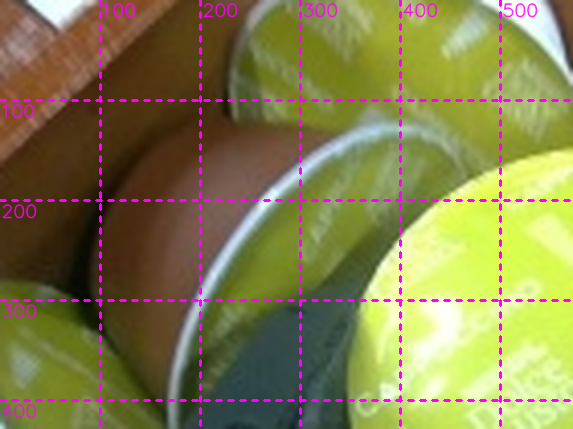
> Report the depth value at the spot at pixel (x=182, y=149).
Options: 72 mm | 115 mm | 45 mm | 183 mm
115 mm
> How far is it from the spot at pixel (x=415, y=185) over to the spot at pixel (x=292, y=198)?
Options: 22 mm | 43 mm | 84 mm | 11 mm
22 mm
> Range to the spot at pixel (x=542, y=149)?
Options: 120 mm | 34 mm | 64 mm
120 mm
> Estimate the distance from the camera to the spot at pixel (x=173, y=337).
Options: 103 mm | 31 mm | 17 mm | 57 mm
103 mm
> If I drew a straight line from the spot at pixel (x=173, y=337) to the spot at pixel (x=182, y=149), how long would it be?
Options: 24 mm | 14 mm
24 mm
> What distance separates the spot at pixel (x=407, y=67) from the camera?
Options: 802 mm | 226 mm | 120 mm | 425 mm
120 mm
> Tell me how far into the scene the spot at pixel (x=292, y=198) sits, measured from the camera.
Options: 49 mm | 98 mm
98 mm
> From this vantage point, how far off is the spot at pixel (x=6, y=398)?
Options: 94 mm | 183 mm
94 mm
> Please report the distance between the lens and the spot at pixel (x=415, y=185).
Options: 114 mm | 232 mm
114 mm
